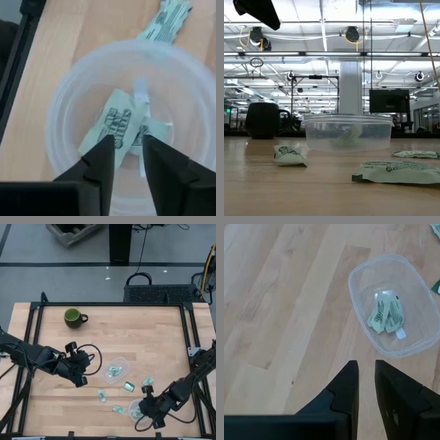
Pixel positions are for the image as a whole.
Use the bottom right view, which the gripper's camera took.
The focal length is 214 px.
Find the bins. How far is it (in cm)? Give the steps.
Pixel: (412, 298)
Edge pixels: (360, 323), (429, 288)
Size in the image = sqrt((429 - 360)**2 + (323 - 288)**2) = 77 px
Physical size ~ 12.1 cm
Distance from the camera = focal length * physical size / size in the image = 214 * 12.1 / 77 = 33.6 cm
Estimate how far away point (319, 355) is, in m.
0.32
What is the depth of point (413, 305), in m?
0.33
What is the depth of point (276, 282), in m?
0.38
